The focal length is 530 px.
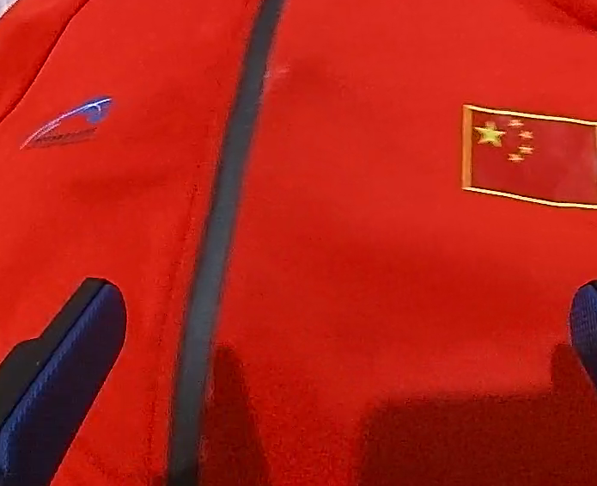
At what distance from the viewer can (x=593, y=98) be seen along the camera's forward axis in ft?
0.608

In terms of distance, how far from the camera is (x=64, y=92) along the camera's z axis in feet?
0.815

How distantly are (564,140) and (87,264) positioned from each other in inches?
7.49

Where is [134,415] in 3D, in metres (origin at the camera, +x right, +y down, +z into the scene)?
(-0.057, 0.062, 0.171)

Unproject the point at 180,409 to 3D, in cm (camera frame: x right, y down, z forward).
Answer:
(-4.0, 5.7, 16.9)

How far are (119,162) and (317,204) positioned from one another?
8.5 cm

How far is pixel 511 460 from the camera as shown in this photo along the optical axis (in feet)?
0.492

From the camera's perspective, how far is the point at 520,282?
0.549ft

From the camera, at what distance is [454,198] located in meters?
0.179

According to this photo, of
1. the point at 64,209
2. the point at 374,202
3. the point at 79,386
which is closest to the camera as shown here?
the point at 79,386

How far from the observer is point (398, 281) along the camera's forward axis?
172 millimetres

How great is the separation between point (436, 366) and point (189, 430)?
0.083m

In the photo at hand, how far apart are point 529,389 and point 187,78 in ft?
0.579

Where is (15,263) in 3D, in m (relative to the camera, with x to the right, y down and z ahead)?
(-0.123, 0.014, 0.207)

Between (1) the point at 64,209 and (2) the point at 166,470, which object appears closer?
(2) the point at 166,470

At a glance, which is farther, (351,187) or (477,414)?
(351,187)

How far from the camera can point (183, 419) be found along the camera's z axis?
0.169 m

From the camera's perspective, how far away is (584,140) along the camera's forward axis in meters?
0.181

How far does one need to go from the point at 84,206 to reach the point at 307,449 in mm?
126

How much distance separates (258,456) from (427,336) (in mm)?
67

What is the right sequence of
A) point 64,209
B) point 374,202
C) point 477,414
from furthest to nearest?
1. point 64,209
2. point 374,202
3. point 477,414

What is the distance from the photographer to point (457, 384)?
0.160 meters

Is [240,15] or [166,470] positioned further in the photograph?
[240,15]
